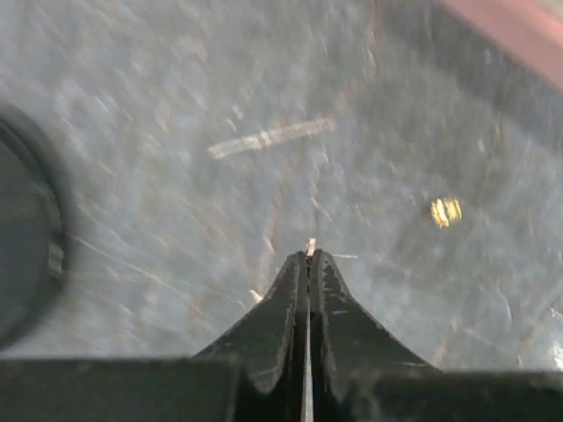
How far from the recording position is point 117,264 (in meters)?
0.305

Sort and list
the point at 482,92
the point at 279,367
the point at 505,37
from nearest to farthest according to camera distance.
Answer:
1. the point at 279,367
2. the point at 505,37
3. the point at 482,92

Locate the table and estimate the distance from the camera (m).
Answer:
(146, 6), 0.282 m

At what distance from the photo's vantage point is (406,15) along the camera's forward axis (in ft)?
0.773

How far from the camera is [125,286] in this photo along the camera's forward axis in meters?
0.305

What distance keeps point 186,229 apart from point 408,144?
12.5 cm

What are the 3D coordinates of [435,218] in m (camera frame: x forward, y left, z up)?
(0.241, -0.071, -0.003)

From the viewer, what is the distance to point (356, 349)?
0.083m

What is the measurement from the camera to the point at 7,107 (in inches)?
12.62

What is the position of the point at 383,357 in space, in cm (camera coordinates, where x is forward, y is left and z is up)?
(8.0, -1.5, -2.2)

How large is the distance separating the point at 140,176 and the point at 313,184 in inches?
3.88

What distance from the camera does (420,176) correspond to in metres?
0.241

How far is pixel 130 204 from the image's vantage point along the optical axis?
29.8 cm

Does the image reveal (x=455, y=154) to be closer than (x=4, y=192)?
Yes

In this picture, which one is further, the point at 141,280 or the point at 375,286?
the point at 141,280

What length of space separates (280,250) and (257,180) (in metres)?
0.037

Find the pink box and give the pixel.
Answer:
(525, 19)

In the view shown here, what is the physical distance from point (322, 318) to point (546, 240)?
16.6 cm

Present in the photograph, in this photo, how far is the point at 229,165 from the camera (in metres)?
0.275
